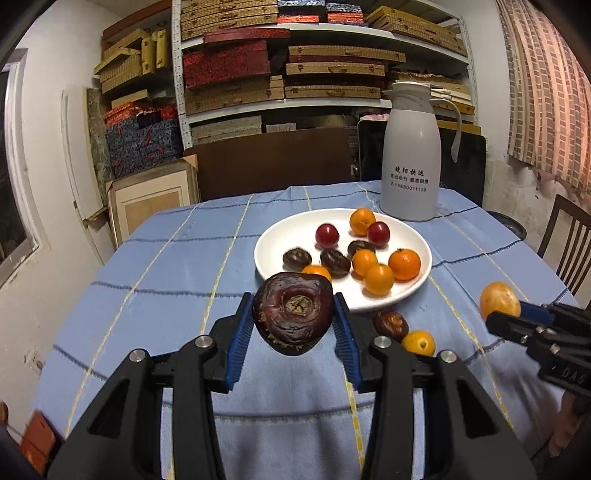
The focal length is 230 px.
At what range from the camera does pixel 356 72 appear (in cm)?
91.0

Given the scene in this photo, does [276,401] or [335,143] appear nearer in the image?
[276,401]

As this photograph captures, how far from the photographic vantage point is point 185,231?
1.579 ft

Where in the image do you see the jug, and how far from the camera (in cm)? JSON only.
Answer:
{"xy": [410, 147], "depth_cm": 37.4}

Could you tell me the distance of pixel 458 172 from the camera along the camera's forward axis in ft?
3.642

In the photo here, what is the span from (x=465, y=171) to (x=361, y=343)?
1.571 m

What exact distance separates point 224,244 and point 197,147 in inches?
35.80

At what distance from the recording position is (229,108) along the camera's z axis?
1004mm

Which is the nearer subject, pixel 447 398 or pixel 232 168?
pixel 447 398

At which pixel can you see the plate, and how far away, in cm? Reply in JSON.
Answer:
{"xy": [269, 236], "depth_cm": 36.3}

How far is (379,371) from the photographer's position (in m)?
0.062

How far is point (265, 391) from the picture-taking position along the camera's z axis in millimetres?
178

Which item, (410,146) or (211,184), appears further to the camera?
(211,184)

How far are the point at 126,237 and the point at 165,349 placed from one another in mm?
1266

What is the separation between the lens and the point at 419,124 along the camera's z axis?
1.148 feet

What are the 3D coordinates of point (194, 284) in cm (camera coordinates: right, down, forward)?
(-15.0, 6.3, 32.1)

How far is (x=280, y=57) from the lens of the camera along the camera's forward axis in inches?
40.58

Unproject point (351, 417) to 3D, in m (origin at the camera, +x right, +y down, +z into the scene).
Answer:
(0.051, 0.148, 0.147)

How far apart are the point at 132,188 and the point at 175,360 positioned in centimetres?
137.8

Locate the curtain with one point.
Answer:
(546,92)
